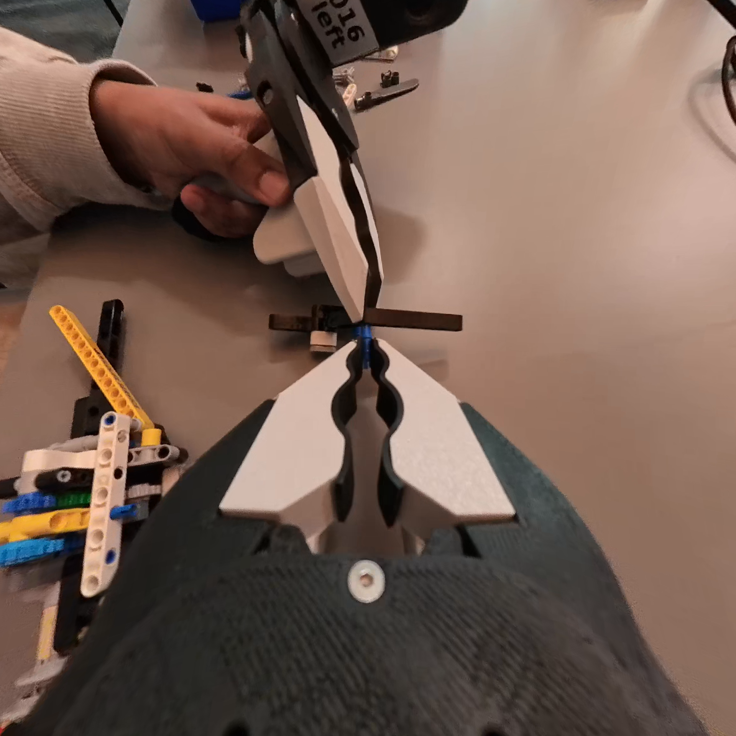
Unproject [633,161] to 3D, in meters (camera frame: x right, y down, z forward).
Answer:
(0.191, -0.149, 0.223)

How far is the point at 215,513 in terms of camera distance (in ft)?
0.209

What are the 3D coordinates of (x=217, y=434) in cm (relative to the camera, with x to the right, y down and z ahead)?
(-8.5, 3.7, 17.5)

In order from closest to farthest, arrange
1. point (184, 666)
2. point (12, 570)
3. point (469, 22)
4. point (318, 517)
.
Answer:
point (184, 666), point (318, 517), point (12, 570), point (469, 22)

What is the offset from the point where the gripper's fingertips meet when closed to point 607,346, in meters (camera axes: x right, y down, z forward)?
(0.136, 0.002, 0.023)

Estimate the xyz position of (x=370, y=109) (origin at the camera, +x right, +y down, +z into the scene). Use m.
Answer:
(0.002, -0.223, 0.266)

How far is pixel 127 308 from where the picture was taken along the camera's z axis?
0.688 feet

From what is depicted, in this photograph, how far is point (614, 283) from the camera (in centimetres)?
19.0

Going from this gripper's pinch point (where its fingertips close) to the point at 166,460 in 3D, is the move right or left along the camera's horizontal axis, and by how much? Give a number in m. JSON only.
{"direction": "left", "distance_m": 0.095}

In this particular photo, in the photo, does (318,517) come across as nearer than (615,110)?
Yes

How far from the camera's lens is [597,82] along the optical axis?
0.837 feet

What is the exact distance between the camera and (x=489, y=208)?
0.715ft

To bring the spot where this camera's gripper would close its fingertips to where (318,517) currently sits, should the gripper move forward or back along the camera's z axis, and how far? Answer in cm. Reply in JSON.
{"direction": "back", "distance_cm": 8.3}

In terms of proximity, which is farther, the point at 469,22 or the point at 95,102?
the point at 469,22

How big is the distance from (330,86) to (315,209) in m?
0.098

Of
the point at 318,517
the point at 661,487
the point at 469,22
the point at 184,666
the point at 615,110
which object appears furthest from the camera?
the point at 469,22

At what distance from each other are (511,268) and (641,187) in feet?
0.378

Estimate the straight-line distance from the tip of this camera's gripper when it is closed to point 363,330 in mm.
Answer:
5

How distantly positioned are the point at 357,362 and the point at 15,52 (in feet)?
0.966

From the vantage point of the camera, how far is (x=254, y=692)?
3.9cm

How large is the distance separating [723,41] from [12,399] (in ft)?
1.981

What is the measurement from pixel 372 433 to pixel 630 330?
16.0cm

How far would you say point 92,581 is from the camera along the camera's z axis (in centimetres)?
11.9

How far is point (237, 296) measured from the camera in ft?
0.679

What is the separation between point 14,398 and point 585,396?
0.338 m

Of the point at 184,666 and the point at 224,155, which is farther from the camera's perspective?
the point at 224,155

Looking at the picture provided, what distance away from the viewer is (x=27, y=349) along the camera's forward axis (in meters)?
0.204
